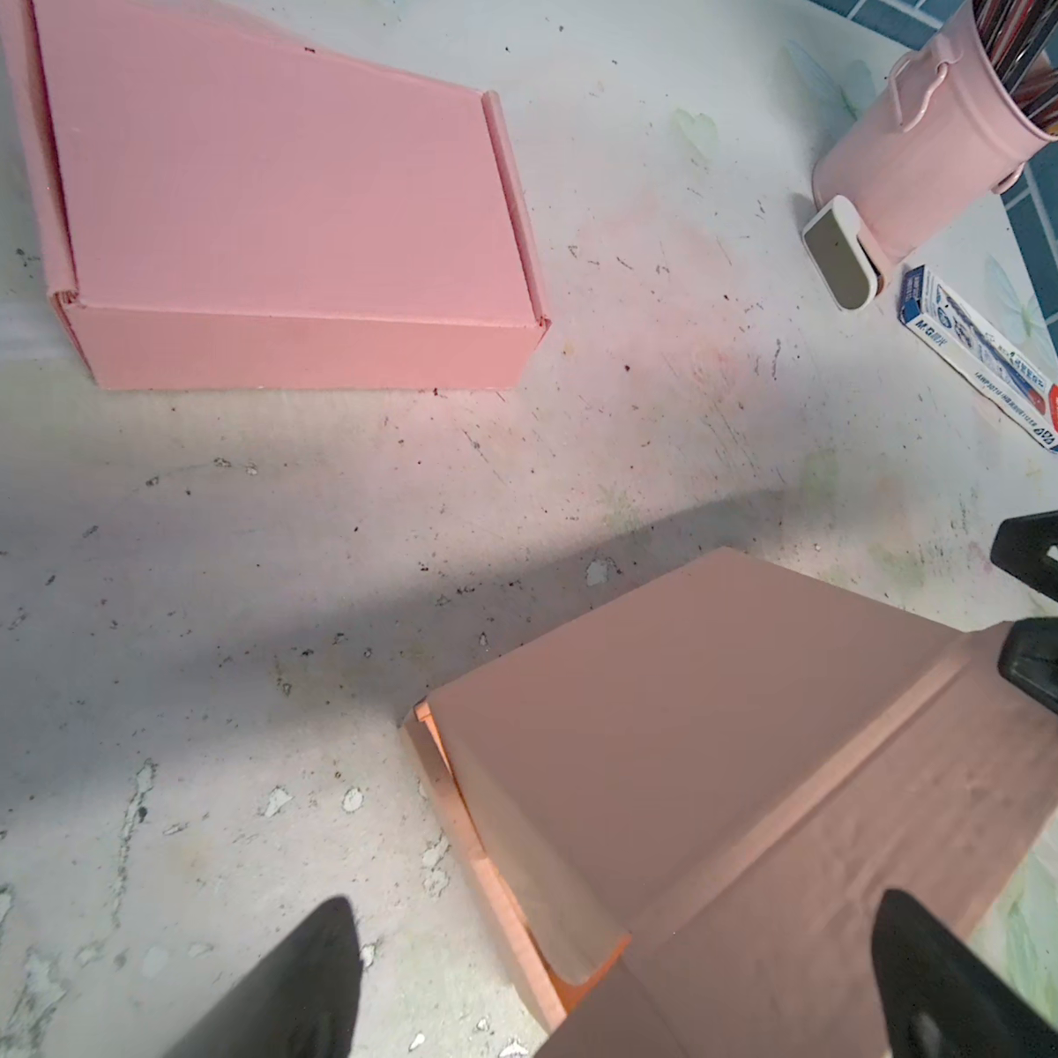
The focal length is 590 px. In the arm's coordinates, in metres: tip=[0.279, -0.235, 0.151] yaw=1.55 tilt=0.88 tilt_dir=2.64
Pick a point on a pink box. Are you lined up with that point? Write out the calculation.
Pink box: at (283, 211)
Going straight down, the gripper lands at: (407, 836)
Error right in the image ~ -0.067 m
Error up in the image ~ 0.190 m
Image right, in the arm's axes = (cos(yaw), sin(yaw)) = (cos(1.55), sin(1.55)) = (0.021, 1.000)
Image up, in the arm's axes = (-sin(yaw), cos(yaw)) = (-1.000, 0.021)
Move = error right * image right + error up * image up = -0.067 * (0.021, 1.000) + 0.190 * (-1.000, 0.021) = (-0.191, -0.063) m
New position = tip + move = (0.279, -0.235) + (-0.191, -0.063) = (0.088, -0.298) m
Distance to move = sqrt((-0.191)**2 + (-0.063)**2) = 0.201 m
Lined up (within 0.02 m)? 0.201 >= 0.02, so no
